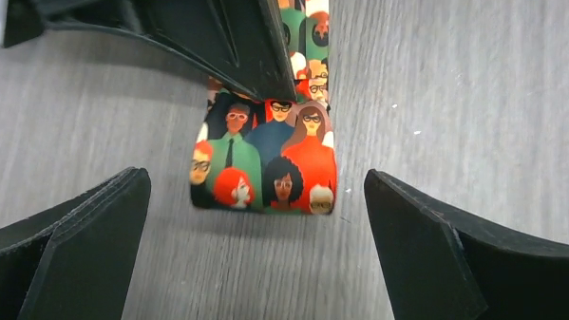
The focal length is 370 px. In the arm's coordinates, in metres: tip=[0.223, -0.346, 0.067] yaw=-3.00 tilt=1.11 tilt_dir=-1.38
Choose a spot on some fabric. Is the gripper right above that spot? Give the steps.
Fabric: pixel (263, 155)
Spot straight below the gripper: (261, 183)
Offset right in the picture: about 0.001 m
Offset up in the picture: about 0.013 m
Picture right, in the arm's axes = (cos(yaw), sin(yaw)) = (cos(-3.00), sin(-3.00)) = (-0.990, -0.141)
Picture up, in the arm's axes = (-sin(yaw), cos(yaw)) = (0.141, -0.990)
Move = offset right * picture right + offset up * picture up = 0.001 * (-0.990, -0.141) + 0.013 * (0.141, -0.990) = (0.001, -0.013) m
Goal = tip + move = (0.223, -0.346) + (0.001, -0.013) = (0.224, -0.359) m
Length of the move = sqrt(0.001^2 + (-0.013)^2) = 0.013 m
Lined up (within 0.02 m)? 0.013 < 0.02, so yes
